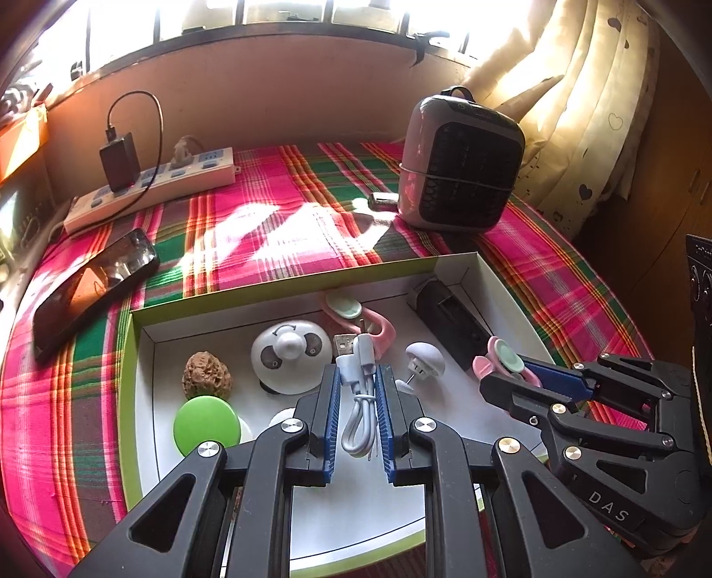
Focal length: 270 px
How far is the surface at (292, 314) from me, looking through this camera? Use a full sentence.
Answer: The camera is separated from the surface at (292, 314) by 17.3 cm.
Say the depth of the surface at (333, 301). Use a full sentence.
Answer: As far as I can tell, the surface at (333, 301) is 16.1 cm from the camera.
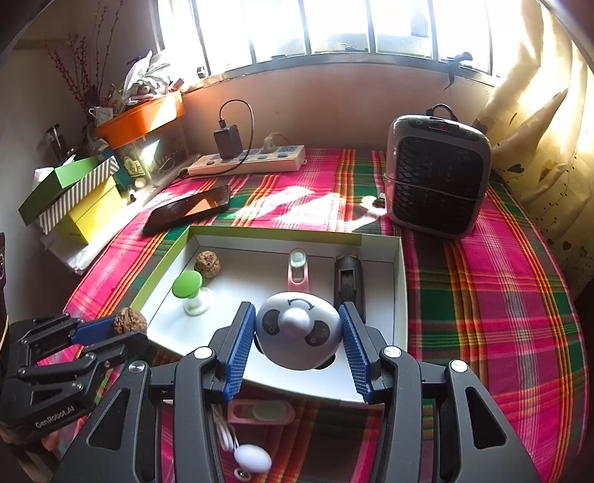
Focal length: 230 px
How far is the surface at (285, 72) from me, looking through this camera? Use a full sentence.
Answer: The camera is separated from the surface at (285, 72) by 42.8 cm.
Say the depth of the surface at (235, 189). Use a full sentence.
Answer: As far as I can tell, the surface at (235, 189) is 39.9 cm from the camera.
